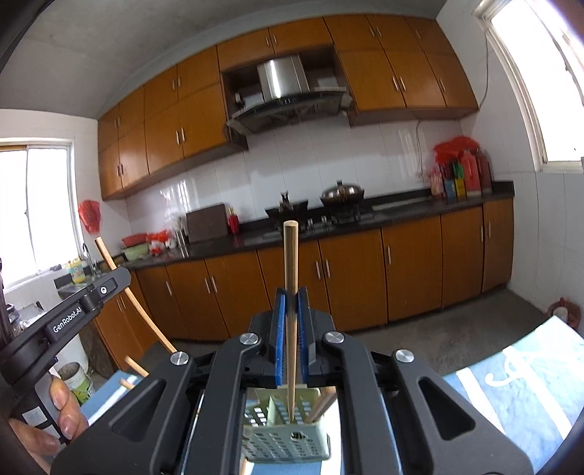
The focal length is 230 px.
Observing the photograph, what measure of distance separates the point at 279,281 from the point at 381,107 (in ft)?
4.450

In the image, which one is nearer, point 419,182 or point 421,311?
point 421,311

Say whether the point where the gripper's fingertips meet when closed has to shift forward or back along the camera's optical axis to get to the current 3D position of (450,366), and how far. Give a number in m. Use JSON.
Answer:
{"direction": "forward", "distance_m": 0.698}

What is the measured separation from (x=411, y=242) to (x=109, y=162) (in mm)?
2723

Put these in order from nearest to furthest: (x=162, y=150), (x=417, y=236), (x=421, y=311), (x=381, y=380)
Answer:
(x=381, y=380)
(x=417, y=236)
(x=421, y=311)
(x=162, y=150)

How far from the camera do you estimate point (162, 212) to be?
2.062m

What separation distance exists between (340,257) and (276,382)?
1277mm

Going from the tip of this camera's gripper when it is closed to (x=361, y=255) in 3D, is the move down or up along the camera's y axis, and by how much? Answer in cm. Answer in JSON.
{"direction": "down", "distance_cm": 6.6}

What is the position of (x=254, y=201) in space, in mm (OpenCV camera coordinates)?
(-321, -309, 1893)

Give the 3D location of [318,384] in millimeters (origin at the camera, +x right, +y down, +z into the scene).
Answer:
(9, 49, 64)

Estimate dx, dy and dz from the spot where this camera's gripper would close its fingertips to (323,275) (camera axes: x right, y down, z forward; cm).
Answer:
(19.0, 19.1, 121.3)

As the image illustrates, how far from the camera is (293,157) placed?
5.839 feet

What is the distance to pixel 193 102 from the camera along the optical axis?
1.423 meters

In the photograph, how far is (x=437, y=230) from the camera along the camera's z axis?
1.182 meters

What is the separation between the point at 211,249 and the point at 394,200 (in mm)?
1472

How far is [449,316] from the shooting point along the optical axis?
3.983 feet

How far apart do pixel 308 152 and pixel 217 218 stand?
95.9cm

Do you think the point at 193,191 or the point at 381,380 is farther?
the point at 193,191

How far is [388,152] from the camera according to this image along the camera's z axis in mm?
1654

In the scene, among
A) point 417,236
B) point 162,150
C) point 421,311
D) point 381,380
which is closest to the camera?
point 381,380

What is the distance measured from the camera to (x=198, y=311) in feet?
5.015

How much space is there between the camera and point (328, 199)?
1.471 m

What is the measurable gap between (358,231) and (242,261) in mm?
726

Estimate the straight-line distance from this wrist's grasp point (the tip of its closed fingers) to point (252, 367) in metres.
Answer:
0.065

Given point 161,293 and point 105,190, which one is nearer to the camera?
point 161,293

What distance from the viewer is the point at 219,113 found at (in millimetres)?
1419

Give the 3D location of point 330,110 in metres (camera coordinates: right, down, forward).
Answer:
(0.299, -0.978, 1.521)
